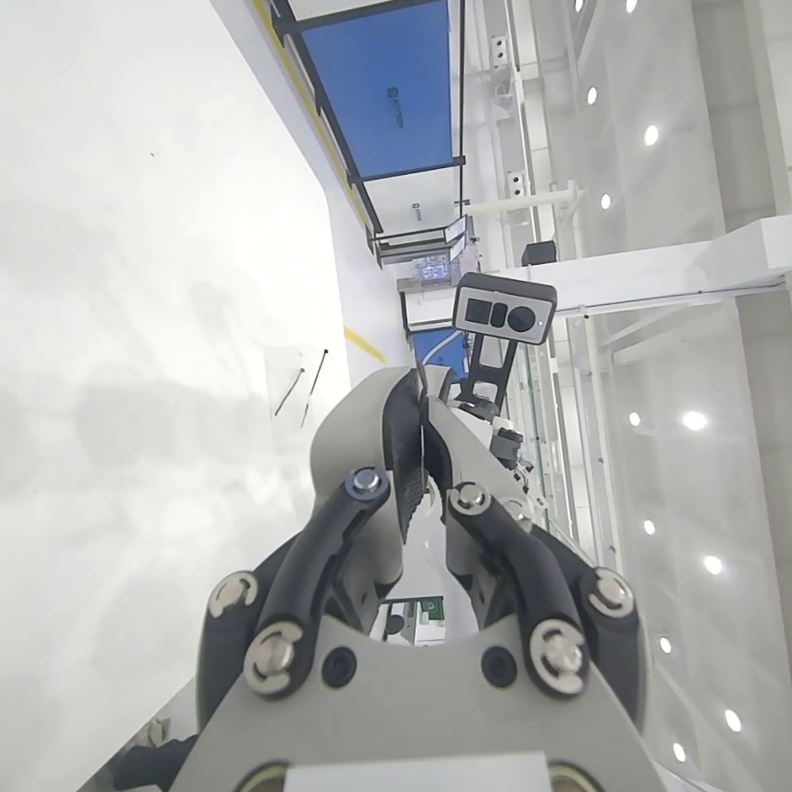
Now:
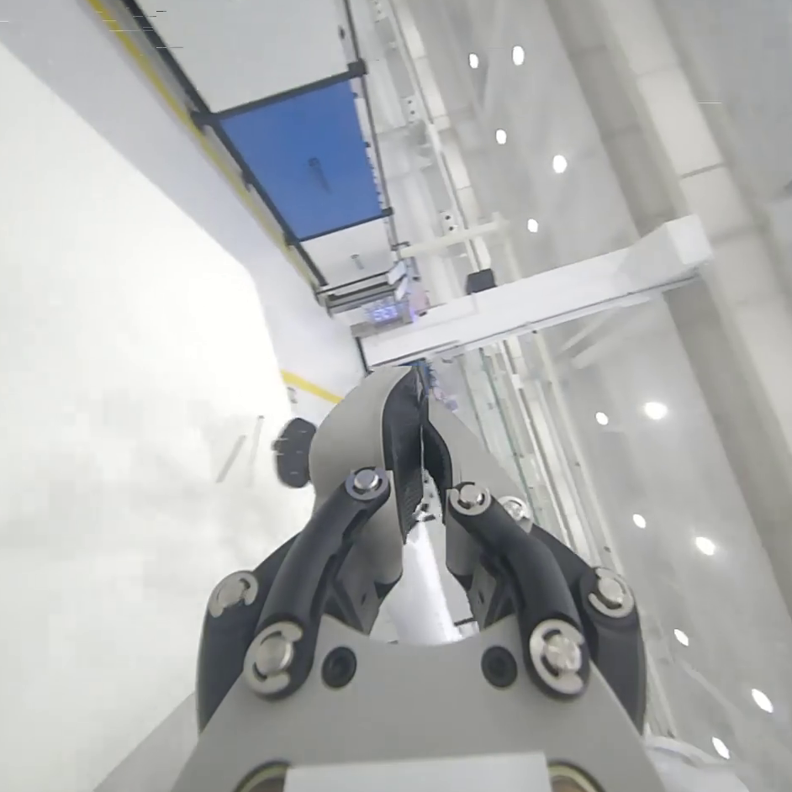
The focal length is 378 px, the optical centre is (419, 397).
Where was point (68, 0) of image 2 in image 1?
out of view
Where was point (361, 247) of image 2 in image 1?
[424, 197]
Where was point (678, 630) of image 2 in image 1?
[663, 638]
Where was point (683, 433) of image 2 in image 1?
[719, 448]
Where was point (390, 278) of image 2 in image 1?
[447, 235]
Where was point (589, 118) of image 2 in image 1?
[699, 88]
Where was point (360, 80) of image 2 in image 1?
[459, 1]
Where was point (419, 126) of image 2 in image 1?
[504, 72]
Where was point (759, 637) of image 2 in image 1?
[749, 663]
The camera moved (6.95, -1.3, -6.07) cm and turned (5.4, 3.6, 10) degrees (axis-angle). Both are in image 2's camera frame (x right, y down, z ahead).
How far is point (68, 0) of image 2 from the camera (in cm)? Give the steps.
Match in image 1: out of view, so can't triangulate
Depth by eye ≈ 117.1 cm
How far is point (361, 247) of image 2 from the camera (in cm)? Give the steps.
Match in image 1: (424, 197)
Lens distortion: small
With the camera's turn undone = (424, 197) rotated by (-5.4, -3.6, -10) degrees = (370, 244)
Parallax in x = 370 - 361 = 9 px, too small to triangulate
Depth by eye ≈ 318.9 cm
